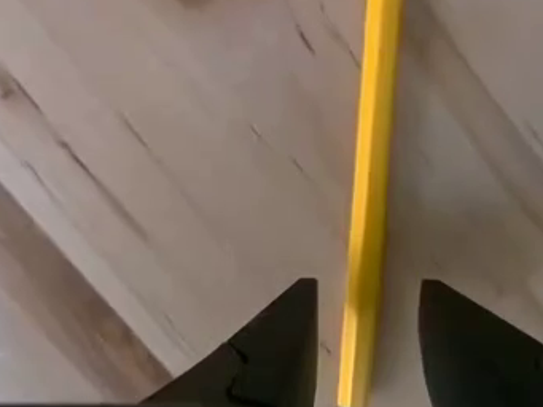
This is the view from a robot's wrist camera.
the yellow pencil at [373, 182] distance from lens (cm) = 11.2
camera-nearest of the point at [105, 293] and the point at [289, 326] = point at [289, 326]
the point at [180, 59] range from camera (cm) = 11.7
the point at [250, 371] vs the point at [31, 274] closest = point at [250, 371]
